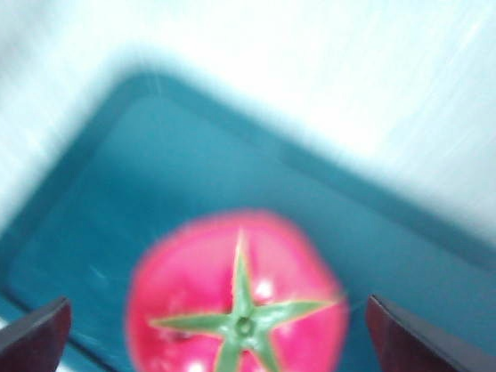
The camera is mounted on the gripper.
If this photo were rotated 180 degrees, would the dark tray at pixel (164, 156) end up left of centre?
no
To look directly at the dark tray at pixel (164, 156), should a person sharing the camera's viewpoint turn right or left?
left
